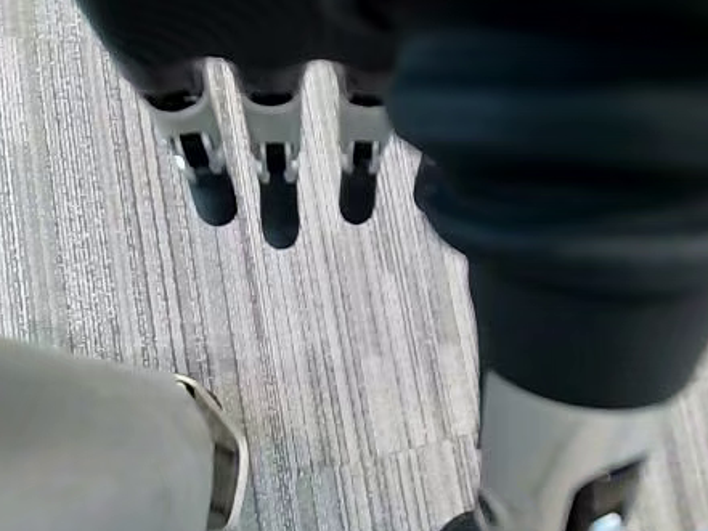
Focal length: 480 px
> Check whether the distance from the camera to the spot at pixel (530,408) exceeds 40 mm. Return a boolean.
True
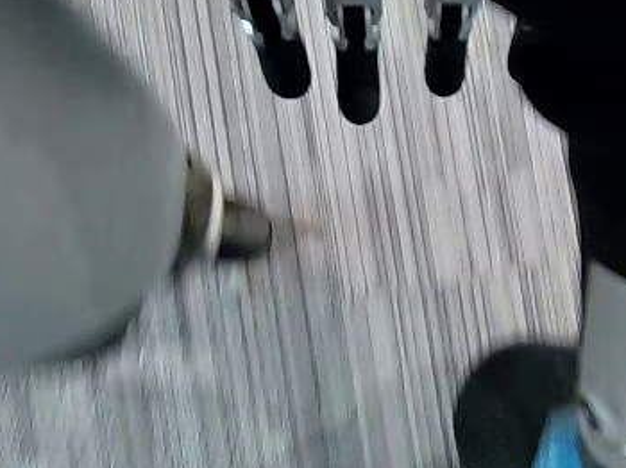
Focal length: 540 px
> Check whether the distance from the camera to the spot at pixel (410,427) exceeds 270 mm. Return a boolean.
True
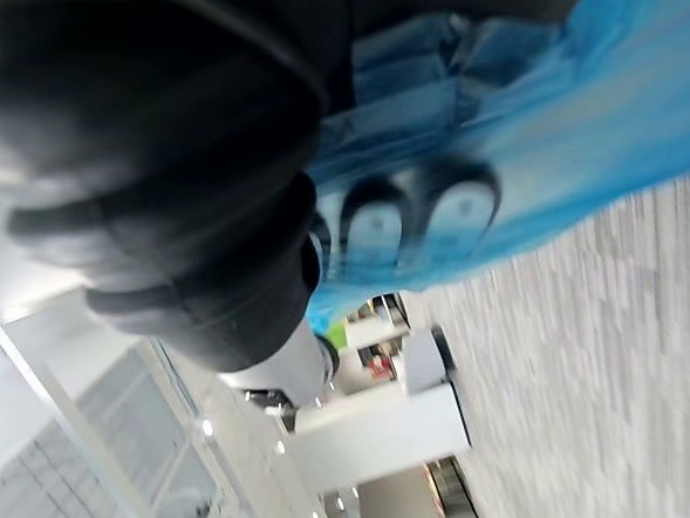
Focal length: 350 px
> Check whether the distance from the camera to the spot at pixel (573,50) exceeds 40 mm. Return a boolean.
True
